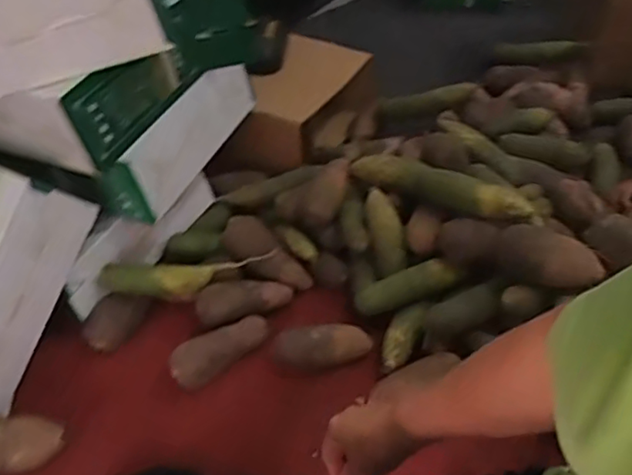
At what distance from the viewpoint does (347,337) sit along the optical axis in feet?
3.178

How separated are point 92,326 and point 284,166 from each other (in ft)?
1.740

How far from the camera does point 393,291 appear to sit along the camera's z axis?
3.330ft

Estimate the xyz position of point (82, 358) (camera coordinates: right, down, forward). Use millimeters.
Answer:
(-394, 203, 1032)

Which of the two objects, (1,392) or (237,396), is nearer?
(1,392)

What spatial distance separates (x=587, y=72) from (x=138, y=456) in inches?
54.36

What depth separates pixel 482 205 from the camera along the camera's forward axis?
3.231ft

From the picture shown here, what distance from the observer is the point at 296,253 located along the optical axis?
1125 mm

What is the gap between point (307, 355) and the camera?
949 millimetres

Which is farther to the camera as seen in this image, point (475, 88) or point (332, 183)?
point (475, 88)

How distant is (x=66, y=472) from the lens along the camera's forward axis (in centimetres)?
98.9

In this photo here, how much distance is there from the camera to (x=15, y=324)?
884 mm

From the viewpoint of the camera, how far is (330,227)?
113.2 centimetres

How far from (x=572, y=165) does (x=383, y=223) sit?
51.1 centimetres

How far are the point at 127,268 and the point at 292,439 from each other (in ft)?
1.425

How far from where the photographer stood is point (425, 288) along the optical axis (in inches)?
39.84

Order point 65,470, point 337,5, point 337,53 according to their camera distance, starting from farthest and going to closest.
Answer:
point 337,5 → point 337,53 → point 65,470

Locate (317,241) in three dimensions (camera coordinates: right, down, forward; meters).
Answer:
(0.004, 0.008, 1.150)

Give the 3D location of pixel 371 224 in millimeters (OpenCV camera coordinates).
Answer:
(97, -22, 1077)

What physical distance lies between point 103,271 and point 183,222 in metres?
0.205

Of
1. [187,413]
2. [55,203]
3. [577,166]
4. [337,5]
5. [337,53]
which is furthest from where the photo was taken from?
[337,5]

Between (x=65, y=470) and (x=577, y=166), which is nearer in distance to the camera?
(x=65, y=470)

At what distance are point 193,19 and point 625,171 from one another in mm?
961
